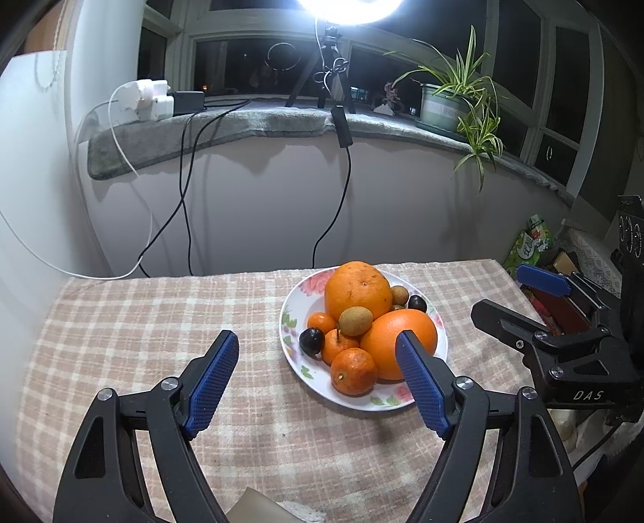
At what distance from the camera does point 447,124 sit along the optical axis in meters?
0.42

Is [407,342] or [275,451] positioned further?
[275,451]

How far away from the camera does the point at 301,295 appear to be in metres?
0.27

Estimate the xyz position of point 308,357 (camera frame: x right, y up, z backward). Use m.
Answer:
(-0.008, -0.082, -0.218)

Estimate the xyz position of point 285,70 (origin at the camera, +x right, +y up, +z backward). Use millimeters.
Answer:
(-144, 883, -842)

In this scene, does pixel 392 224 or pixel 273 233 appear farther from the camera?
pixel 392 224

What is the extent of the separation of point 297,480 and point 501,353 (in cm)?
28.6

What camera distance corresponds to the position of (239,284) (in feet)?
1.00

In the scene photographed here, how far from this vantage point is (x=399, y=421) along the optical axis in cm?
19.2

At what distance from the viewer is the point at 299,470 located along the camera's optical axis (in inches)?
5.94

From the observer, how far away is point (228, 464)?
145 mm

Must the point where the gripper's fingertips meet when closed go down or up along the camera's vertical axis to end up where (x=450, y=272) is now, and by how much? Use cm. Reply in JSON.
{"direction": "up", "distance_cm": 2.6}

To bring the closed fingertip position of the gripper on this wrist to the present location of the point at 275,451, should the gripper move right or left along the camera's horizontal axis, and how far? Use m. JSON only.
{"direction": "left", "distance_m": 0.035}

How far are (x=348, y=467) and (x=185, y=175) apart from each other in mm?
444

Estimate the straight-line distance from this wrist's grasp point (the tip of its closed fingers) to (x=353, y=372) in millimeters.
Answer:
69

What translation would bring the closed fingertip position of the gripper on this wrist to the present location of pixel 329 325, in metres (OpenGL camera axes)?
(0.012, -0.022, -0.109)

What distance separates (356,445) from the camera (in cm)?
17.2

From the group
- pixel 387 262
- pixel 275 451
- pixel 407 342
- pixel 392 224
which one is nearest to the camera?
pixel 407 342

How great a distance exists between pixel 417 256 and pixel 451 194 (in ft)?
0.59

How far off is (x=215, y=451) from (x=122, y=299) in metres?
0.23

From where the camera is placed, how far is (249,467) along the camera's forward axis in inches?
5.76

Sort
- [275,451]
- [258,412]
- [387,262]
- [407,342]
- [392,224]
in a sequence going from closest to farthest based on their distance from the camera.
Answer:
[407,342] → [275,451] → [258,412] → [392,224] → [387,262]

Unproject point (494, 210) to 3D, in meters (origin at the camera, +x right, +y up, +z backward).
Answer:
(0.498, 0.160, -0.551)

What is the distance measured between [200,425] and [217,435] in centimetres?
14.5

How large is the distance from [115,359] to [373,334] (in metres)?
0.27

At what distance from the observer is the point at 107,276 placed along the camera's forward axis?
401 millimetres

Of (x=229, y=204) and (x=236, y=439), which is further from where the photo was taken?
(x=229, y=204)
